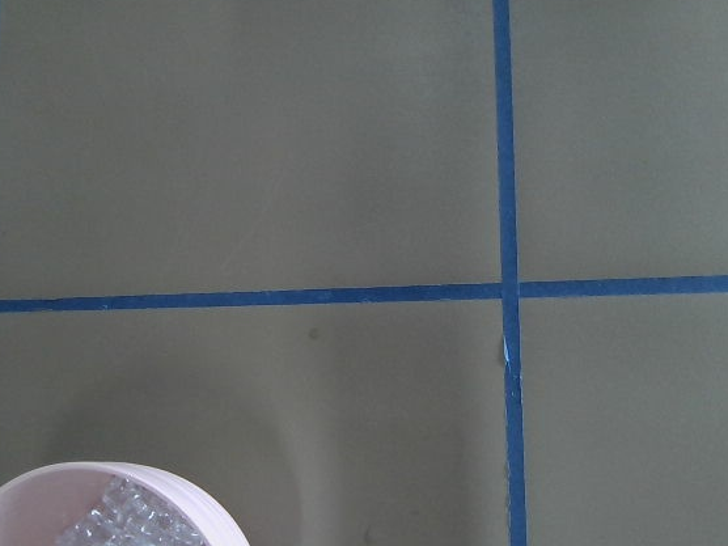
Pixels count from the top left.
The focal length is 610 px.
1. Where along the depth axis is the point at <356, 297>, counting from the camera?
40.6 cm
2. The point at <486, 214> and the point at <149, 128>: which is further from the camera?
The point at <149, 128>
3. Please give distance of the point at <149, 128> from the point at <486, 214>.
25.7 cm
